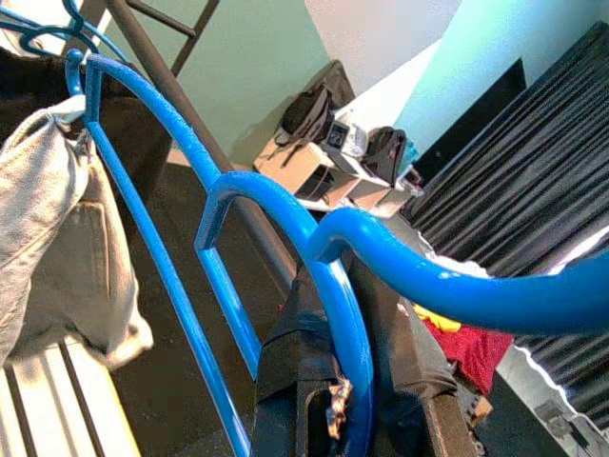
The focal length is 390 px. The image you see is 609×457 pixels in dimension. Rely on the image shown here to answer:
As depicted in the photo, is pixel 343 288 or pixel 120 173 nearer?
pixel 343 288

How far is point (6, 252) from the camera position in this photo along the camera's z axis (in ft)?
0.60

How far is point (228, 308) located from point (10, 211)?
0.400 ft

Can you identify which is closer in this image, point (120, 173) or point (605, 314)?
point (605, 314)

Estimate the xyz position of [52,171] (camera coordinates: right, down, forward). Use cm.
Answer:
(-12.0, -2.5, 18.0)

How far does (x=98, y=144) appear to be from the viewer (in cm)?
19.9

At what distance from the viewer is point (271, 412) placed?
2.44 inches

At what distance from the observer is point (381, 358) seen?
0.06 meters

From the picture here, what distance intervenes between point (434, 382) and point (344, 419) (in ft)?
0.05

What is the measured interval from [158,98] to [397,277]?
14.1 centimetres

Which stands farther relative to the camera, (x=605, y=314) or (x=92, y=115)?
(x=92, y=115)

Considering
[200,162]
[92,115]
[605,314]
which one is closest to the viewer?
[605,314]

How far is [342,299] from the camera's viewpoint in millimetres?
66

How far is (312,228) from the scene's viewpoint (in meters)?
0.07

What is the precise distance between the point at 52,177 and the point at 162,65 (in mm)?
153

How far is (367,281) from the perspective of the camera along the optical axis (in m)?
0.07

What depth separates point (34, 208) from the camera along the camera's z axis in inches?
7.09

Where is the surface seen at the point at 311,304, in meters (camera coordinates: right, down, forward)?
(0.001, 0.015, 0.073)

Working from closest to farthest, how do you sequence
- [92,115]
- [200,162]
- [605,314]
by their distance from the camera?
[605,314], [200,162], [92,115]

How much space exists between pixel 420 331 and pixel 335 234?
0.93 inches

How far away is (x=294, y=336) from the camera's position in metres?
0.07

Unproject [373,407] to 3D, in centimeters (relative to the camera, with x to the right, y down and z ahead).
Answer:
(1.1, 3.0, 6.3)

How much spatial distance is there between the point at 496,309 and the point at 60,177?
197 mm
